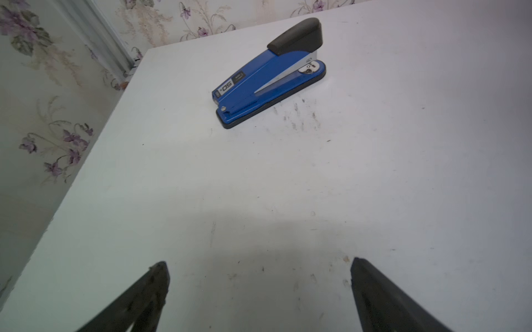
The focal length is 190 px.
[INFO] gripper lateral delta to the blue stapler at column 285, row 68: 25 mm to the right
[INFO] the blue stapler distance along gripper axis: 166 mm
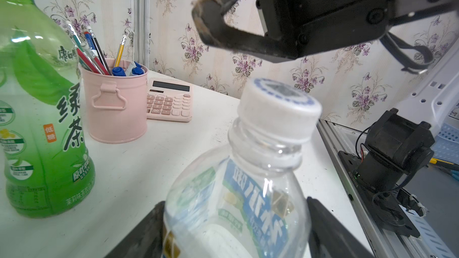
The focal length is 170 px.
[INFO] gripper lateral delta to the pink pen cup: 189 mm to the left
[INFO] the pink pen cup distance along gripper axis: 181 mm
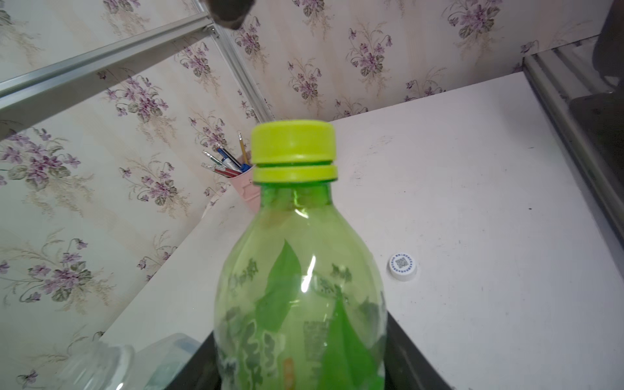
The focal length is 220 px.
[INFO] gripper lateral delta to the yellow-green cap: 6 mm to the left
[INFO] the pink pen cup distance along gripper axis: 303 mm
